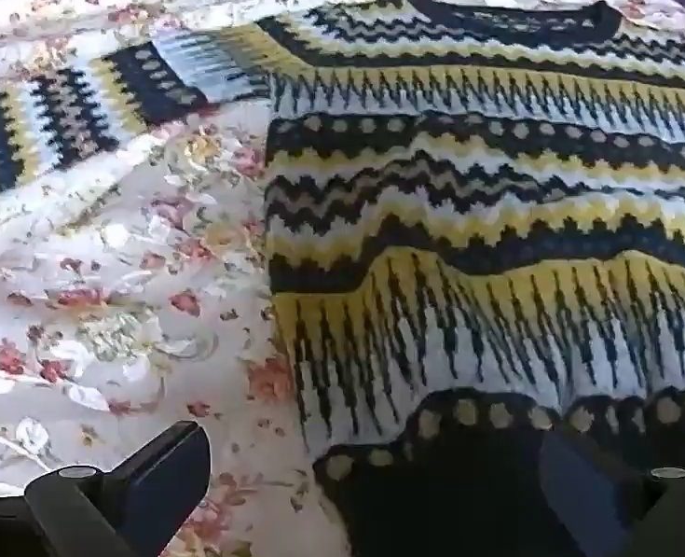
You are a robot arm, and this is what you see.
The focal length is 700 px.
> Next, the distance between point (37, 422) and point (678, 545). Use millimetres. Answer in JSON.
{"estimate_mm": 220}
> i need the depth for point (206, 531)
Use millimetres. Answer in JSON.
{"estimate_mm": 231}
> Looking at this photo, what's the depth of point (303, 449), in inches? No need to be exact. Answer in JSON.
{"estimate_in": 10}
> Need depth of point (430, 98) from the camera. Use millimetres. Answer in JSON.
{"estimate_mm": 434}
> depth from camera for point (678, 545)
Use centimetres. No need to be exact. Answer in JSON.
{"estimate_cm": 7}
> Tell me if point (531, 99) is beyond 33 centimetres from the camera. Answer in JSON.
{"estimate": true}
